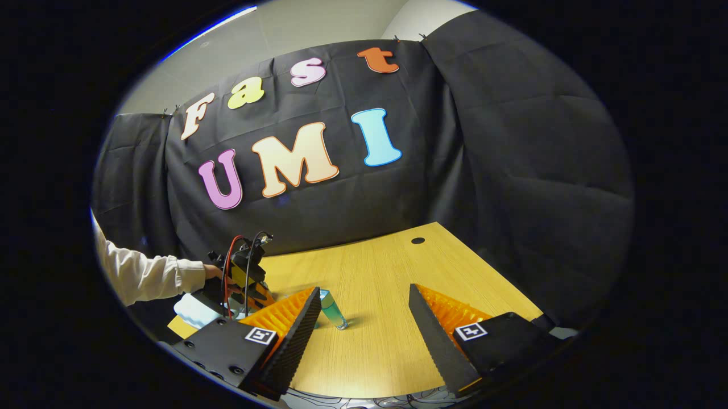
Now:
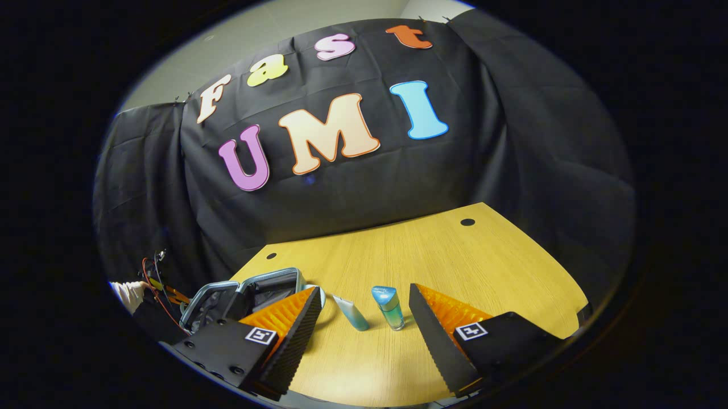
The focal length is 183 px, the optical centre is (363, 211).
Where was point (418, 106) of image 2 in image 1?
[375, 134]
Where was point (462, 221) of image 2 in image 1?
[412, 240]
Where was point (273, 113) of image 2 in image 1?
[248, 138]
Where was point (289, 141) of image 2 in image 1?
[260, 166]
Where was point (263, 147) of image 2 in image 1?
[237, 171]
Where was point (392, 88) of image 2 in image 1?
[353, 117]
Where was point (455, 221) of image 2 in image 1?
[407, 240]
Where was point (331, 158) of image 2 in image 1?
[295, 183]
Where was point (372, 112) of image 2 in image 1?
[333, 140]
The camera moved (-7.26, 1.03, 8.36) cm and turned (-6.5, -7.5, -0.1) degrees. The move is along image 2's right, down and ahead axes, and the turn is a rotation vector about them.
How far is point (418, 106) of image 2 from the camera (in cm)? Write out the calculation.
Match in image 1: (375, 134)
Lens distortion: too large to triangulate
Estimated depth ≈ 59.8 cm
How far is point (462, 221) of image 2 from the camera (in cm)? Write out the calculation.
Match in image 1: (412, 240)
Lens distortion: too large to triangulate
Estimated depth ≈ 60.2 cm
